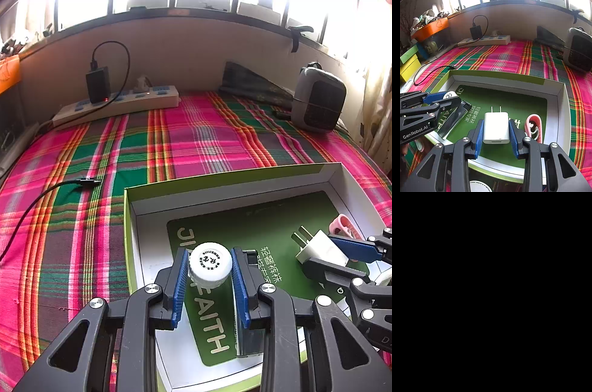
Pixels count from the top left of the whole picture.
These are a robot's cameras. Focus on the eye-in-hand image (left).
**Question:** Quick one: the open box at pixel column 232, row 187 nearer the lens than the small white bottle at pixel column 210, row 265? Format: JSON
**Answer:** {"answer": false}

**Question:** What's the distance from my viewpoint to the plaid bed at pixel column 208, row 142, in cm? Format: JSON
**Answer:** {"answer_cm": 24.2}

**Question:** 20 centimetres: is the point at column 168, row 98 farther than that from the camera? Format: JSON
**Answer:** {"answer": true}

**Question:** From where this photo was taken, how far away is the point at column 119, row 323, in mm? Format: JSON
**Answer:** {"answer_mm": 62}

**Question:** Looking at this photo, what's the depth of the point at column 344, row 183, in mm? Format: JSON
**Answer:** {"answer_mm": 176}

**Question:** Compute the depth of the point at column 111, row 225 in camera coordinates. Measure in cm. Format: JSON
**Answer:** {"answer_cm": 15.1}

